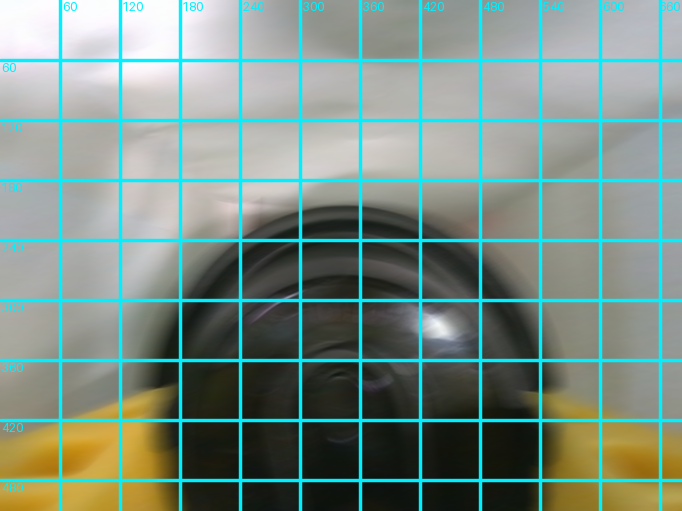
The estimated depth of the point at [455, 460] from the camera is 80 mm.
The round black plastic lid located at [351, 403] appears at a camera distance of 79 mm.
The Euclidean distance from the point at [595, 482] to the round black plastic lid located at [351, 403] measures 39 mm.
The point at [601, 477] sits 61 mm from the camera.
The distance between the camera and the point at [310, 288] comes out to 79 mm.
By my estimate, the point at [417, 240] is 93 mm from the camera.
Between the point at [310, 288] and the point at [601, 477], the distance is 52 mm.
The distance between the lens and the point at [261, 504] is 80 mm.
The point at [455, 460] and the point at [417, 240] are 42 mm apart.
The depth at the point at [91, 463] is 64 mm.
